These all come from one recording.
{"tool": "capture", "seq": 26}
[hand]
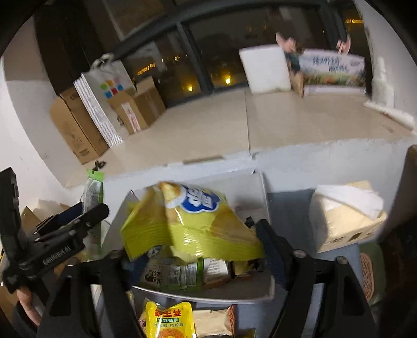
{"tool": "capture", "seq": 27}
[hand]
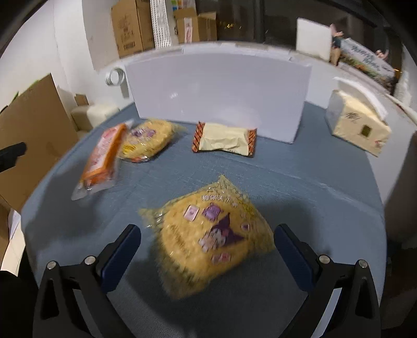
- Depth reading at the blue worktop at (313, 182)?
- Estimated at 16 cm.
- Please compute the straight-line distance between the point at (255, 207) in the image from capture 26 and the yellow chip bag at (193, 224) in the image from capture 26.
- ~26 cm
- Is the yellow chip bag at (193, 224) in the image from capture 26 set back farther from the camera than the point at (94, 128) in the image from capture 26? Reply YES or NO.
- NO
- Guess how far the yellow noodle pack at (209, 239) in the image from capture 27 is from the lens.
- Roughly 11 cm from the viewpoint.
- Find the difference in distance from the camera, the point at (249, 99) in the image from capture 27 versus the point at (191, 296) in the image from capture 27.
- 8 cm more distance.
